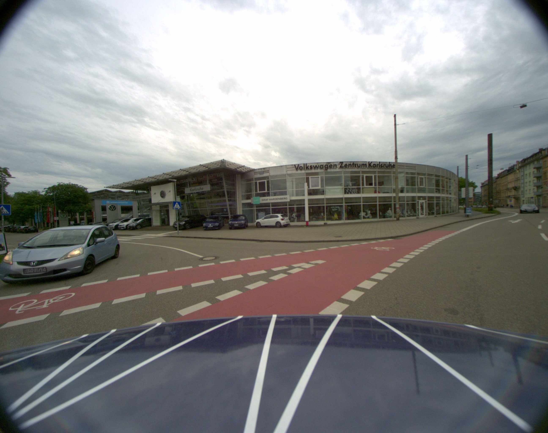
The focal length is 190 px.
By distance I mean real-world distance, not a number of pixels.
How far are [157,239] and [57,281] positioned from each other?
12151 millimetres

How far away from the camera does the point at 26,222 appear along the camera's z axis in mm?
67948

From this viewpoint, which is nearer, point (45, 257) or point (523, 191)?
point (45, 257)

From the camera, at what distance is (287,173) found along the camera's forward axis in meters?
23.2

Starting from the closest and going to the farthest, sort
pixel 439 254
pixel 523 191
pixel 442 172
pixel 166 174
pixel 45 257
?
pixel 45 257, pixel 439 254, pixel 166 174, pixel 442 172, pixel 523 191

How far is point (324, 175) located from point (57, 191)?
58.0 m

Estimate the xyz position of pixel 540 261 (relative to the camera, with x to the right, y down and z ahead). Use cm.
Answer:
(764, 124, 553)

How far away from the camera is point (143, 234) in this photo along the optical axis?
21.1 metres

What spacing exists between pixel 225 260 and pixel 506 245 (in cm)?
1144

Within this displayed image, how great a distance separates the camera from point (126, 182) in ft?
97.1

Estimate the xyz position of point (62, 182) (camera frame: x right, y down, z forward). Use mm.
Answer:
(-49344, -8383, 44665)

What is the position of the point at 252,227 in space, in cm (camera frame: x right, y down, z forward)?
(-280, 107, 2345)

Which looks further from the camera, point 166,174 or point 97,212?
point 97,212

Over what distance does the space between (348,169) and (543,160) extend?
76.5 m

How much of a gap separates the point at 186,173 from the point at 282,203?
41.6 ft

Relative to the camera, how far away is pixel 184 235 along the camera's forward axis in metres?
17.4

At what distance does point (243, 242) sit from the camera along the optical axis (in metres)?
12.9

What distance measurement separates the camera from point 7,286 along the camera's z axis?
16.1ft

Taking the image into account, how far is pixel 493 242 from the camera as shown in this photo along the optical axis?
28.6 ft

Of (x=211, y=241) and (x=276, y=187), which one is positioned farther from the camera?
(x=276, y=187)

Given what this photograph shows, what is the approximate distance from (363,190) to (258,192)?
12820 millimetres

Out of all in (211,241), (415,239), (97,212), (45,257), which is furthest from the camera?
(97,212)

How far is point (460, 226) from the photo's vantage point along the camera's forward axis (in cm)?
1547
